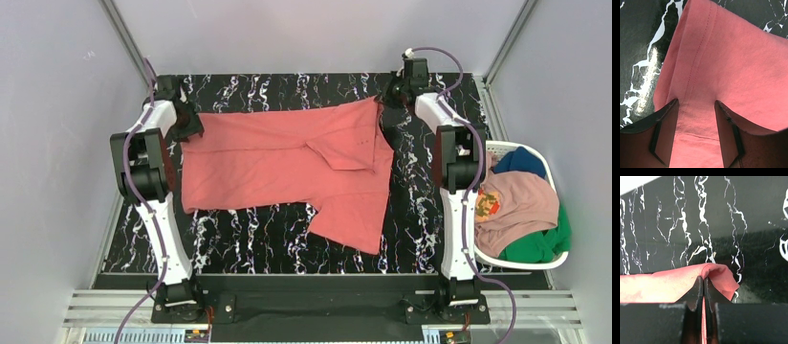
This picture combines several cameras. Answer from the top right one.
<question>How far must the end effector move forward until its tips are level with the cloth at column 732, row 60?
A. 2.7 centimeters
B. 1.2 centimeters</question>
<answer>A. 2.7 centimeters</answer>
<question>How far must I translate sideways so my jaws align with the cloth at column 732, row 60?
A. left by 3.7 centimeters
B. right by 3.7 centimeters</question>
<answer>B. right by 3.7 centimeters</answer>
